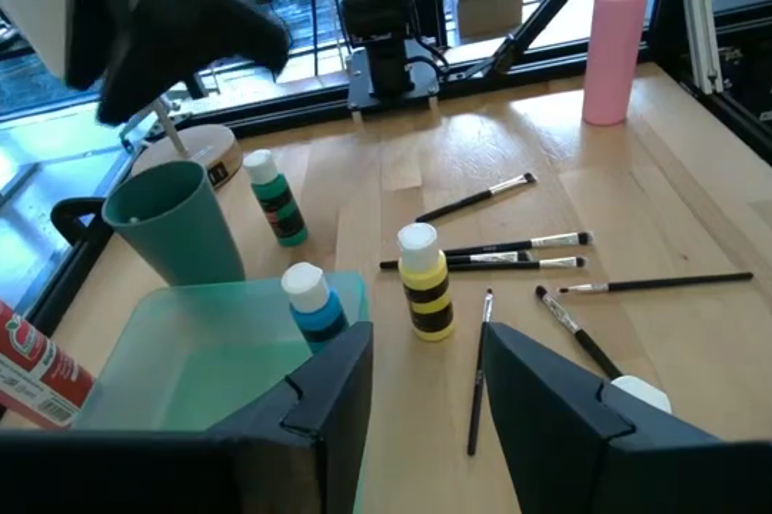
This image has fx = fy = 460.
To be in the horizontal centre of the wrist-camera image, the dark green cup would need to be nudged to the right.
To place the yellow bottle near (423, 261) at the dark green cup, the robot would have to move it horizontally to the left in the image.
